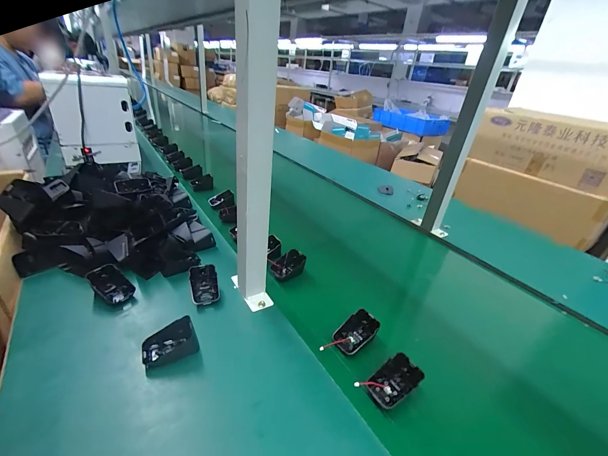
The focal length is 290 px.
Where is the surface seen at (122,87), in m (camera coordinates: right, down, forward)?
(-0.481, -0.374, 0.761)

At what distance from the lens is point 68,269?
0.505 meters

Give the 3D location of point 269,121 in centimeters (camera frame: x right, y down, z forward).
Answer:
(-14.8, -45.3, 121.9)

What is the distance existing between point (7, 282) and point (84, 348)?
0.620 ft

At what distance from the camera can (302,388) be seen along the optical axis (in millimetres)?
384

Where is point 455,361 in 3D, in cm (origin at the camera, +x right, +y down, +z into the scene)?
(31.6, 28.0, 59.9)

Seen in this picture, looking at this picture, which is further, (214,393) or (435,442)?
(435,442)

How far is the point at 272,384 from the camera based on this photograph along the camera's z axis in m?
0.387

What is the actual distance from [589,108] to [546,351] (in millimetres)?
1629

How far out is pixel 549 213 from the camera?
114.6cm

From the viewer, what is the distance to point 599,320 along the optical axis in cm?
57.7

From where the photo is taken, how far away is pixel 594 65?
1.344 m

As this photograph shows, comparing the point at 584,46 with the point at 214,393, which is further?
the point at 584,46

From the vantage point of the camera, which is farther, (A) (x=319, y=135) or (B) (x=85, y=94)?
(A) (x=319, y=135)

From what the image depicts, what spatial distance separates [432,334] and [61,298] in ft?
2.363

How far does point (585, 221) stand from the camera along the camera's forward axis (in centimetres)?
104.6

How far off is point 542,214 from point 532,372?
903 millimetres

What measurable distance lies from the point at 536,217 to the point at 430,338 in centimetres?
90.7

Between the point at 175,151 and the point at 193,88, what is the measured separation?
4.982 feet

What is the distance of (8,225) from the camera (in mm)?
491

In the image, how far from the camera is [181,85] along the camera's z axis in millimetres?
2363

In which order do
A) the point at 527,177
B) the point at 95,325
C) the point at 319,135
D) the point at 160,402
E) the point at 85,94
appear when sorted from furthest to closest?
the point at 319,135 > the point at 527,177 > the point at 85,94 > the point at 95,325 > the point at 160,402

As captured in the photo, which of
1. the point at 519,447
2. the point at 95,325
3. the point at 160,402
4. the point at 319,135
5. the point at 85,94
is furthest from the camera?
the point at 319,135
